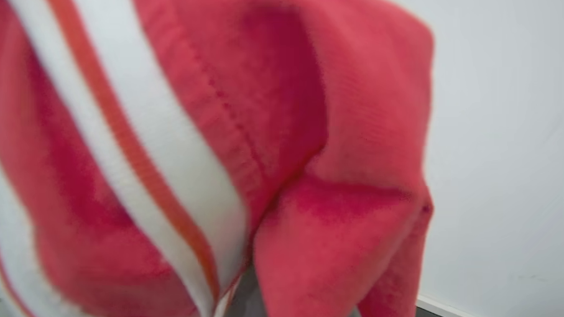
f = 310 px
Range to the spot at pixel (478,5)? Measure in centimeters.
42.9

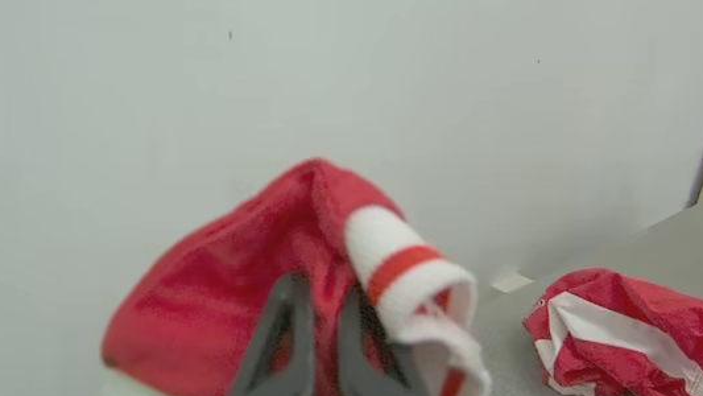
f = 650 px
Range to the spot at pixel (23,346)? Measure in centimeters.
56.8

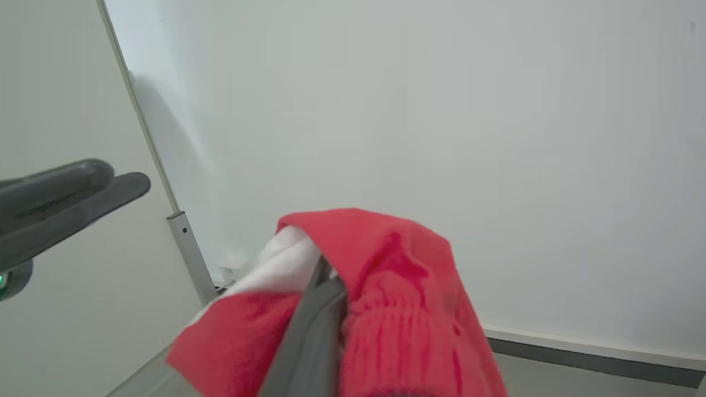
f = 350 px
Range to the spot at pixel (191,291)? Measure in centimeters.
86.1

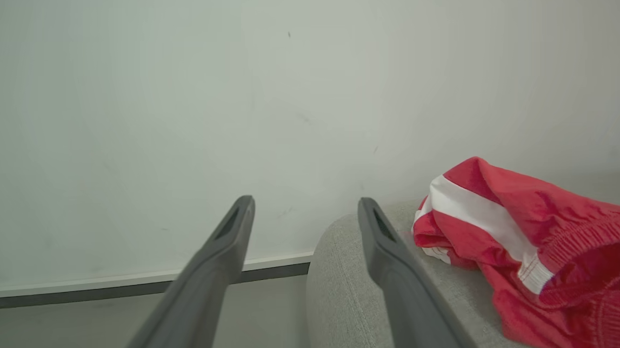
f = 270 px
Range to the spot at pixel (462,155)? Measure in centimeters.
63.9

